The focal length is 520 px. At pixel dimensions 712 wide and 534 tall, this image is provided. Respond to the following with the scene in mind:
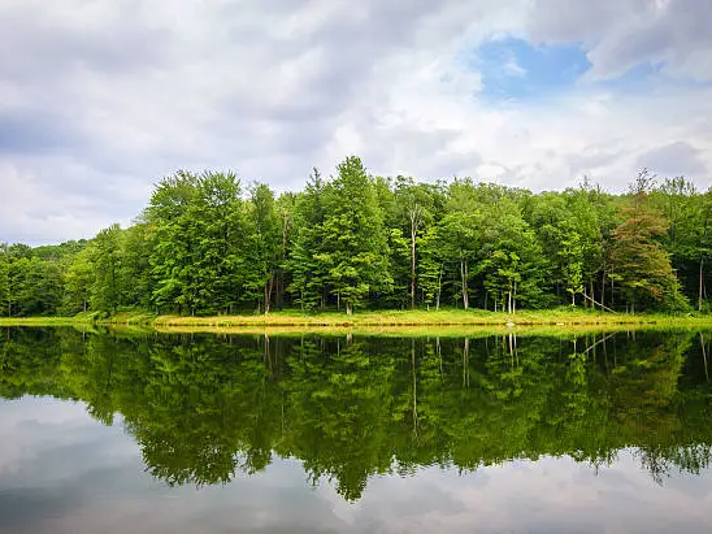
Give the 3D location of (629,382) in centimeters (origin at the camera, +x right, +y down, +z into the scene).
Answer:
(922, 389, 1716)

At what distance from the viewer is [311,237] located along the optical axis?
56.1 meters

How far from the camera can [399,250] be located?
197 feet

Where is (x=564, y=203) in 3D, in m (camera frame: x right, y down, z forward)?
(26.82, -8.19, 65.72)

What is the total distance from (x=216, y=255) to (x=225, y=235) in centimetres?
348

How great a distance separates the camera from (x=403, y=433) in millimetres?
11173

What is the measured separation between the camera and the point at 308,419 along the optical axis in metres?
12.3

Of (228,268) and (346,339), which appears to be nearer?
(346,339)

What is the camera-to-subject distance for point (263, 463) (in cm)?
948

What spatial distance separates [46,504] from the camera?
7.83 meters

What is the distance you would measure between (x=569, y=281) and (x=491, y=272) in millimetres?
8484

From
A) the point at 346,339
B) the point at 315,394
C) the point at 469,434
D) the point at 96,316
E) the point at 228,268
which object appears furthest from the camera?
the point at 96,316

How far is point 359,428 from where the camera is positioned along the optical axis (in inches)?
453

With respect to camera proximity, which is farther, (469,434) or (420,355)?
(420,355)

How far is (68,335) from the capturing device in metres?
46.2

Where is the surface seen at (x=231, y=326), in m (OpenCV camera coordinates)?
(-12.12, 5.84, 50.79)

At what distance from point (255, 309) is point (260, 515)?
177 ft

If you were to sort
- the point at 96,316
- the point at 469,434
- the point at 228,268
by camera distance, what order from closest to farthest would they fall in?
the point at 469,434, the point at 228,268, the point at 96,316

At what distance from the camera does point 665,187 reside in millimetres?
76469

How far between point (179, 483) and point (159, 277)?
55908 mm

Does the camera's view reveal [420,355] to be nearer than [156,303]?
Yes

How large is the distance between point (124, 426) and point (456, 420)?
7985 mm

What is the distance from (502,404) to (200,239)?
47931mm
